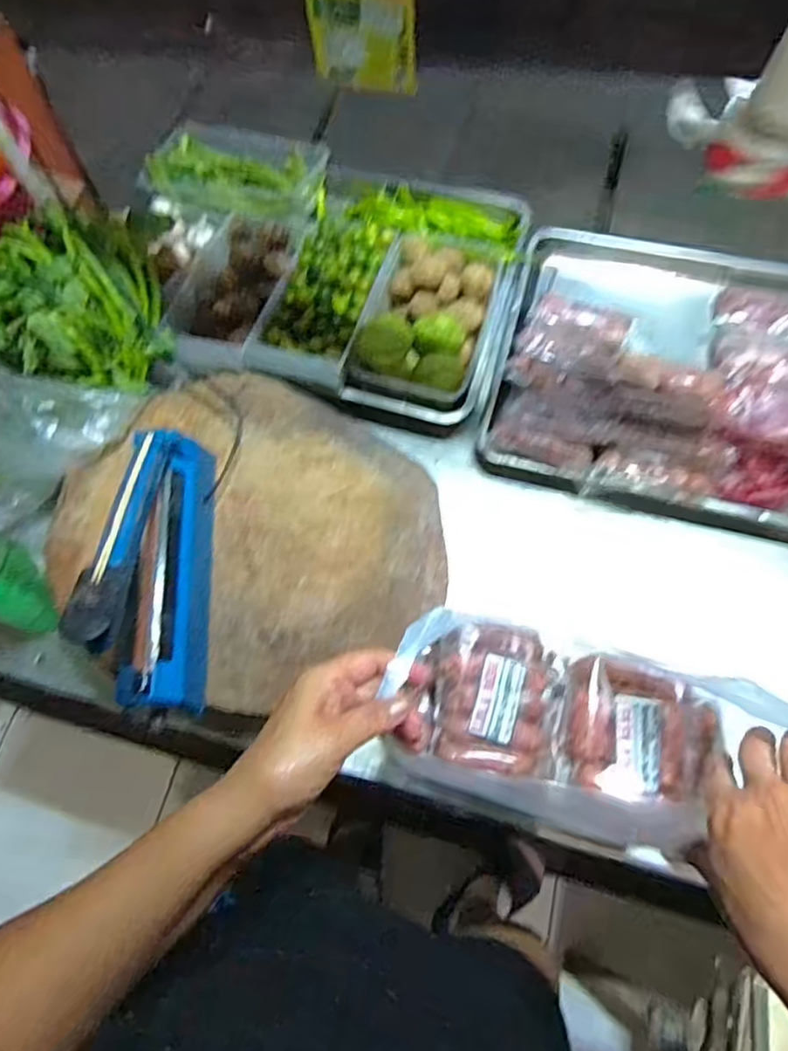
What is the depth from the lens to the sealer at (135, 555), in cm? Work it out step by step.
Opposite edges: (146, 431), (131, 710)
Real span across the line of sight ≈ 27.2 cm
Span in the image = sqrt((146 - 131)^2 + (710 - 431)^2) = 279 px
Focal length ≈ 650 px
Depth = focal length * real span / span in the image = 650 * 27.2 / 279 = 63.4 cm
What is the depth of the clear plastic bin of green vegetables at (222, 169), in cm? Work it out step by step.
Opposite edges: (144, 161), (323, 185)
Real span across the line of sight ≈ 28.0 cm
Span in the image = sqrt((323 - 144)^2 + (185 - 161)^2) = 181 px
Depth = focal length * real span / span in the image = 650 * 28.0 / 181 = 100.6 cm
